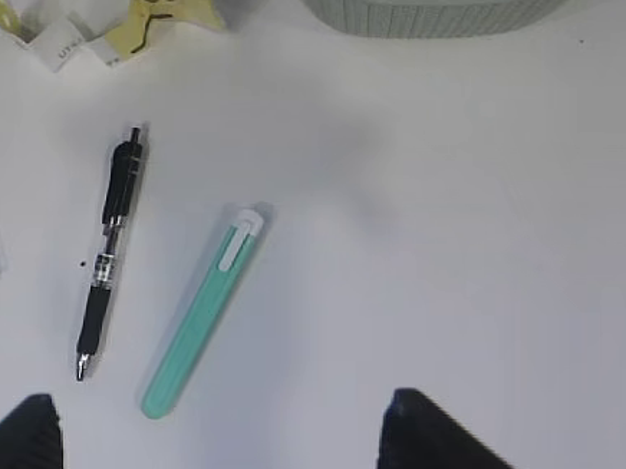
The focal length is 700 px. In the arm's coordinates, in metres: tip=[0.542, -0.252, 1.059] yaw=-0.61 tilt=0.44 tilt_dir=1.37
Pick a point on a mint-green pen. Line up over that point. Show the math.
Mint-green pen: at (207, 311)
Spot straight below the gripper: (296, 301)
Gap right in the picture: about -0.048 m
Gap up in the picture: about -0.006 m
Picture right, in the arm's axes = (cos(yaw), sin(yaw)) = (cos(-0.61), sin(-0.61)) = (0.820, -0.573)
Picture up, in the arm's axes = (-sin(yaw), cos(yaw)) = (0.573, 0.820)
Move = gap right * picture right + gap up * picture up = -0.048 * (0.820, -0.573) + (-0.006) * (0.573, 0.820) = (-0.043, 0.023) m
Target = tip + move = (0.542, -0.252) + (-0.043, 0.023) = (0.499, -0.229) m
Distance to move = sqrt((-0.043)^2 + 0.023^2) = 0.049 m
Lined up to begin with (within 0.02 m)? 0.049 >= 0.02, so no
